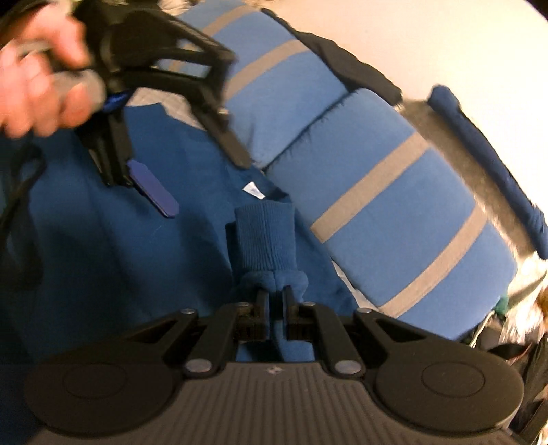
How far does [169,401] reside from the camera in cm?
4.2

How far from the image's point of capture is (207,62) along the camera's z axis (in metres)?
0.13

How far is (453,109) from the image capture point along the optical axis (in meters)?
0.43

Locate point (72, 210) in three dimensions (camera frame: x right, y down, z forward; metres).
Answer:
(-0.196, -0.022, 0.195)

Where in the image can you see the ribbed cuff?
(265, 236)

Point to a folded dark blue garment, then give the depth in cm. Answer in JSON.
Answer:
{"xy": [486, 154], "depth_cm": 41.4}

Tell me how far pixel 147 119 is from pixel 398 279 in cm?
55.1

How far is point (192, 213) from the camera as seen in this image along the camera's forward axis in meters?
0.33

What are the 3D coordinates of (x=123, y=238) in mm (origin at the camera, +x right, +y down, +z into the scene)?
(-150, 6, 227)

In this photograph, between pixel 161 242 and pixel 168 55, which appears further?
pixel 161 242

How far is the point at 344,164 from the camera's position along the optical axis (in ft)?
1.60

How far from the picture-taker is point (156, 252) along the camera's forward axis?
9.77 inches

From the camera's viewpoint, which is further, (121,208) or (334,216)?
(334,216)

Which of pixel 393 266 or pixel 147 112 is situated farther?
pixel 393 266

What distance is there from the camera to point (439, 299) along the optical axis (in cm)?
42.7

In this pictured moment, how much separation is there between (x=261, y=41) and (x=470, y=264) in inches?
27.38

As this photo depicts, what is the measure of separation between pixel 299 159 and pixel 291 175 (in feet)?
0.12

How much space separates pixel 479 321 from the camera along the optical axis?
15.66 inches

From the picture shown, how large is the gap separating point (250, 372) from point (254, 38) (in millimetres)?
692
